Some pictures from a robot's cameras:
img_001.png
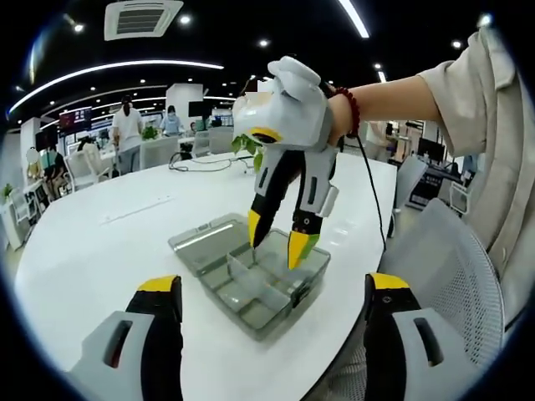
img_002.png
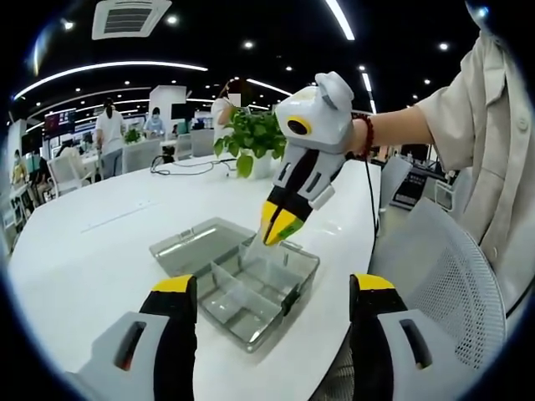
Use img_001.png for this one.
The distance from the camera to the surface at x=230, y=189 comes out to 0.606 meters.
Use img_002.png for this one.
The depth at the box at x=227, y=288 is 0.215 meters.
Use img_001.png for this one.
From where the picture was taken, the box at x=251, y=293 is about 0.228 meters away.
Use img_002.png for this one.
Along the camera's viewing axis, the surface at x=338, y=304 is 0.211 meters out.
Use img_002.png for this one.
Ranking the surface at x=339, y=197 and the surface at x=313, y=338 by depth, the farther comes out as the surface at x=339, y=197.
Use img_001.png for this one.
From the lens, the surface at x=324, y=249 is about 0.332 meters away.
